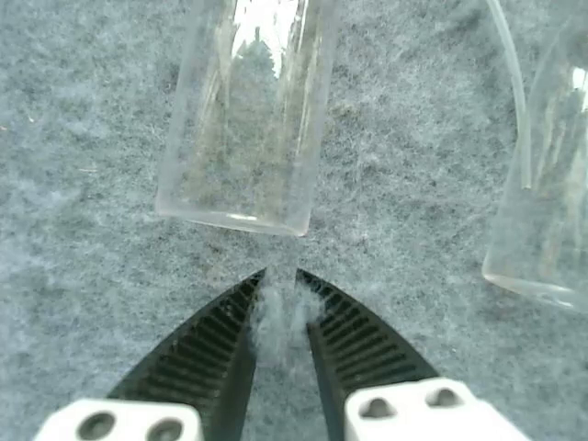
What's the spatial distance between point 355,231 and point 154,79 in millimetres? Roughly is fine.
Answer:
83 millimeters
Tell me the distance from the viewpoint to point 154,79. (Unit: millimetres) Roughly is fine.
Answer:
138 millimeters
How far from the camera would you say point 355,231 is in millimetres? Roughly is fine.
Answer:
134 millimeters
